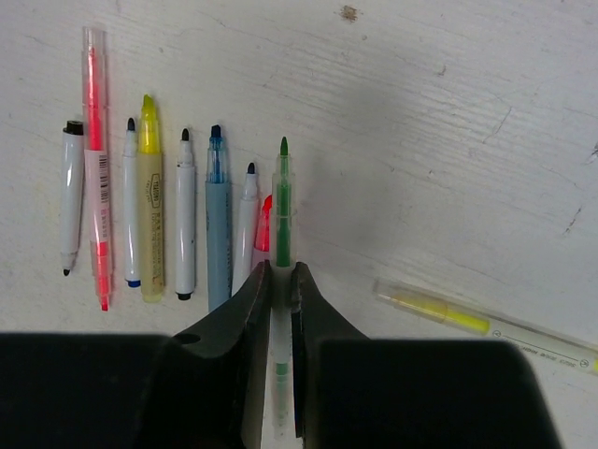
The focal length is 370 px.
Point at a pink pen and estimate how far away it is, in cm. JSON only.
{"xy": [94, 75], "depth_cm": 16.8}
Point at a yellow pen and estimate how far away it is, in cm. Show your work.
Location: (150, 180)
Edge pixels: (148, 95), (152, 302)
Apparent size = sqrt((152 - 148)^2 + (302 - 95)^2) = 207 px
Real size: about 10.6 cm
Depth = focal length * real size / apparent size = 370 * 10.6 / 207 = 18.9 cm
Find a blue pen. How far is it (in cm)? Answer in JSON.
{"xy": [217, 178], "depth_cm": 17.1}
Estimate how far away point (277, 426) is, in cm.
21.4
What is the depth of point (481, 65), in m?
0.143
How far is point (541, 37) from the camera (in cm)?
13.7
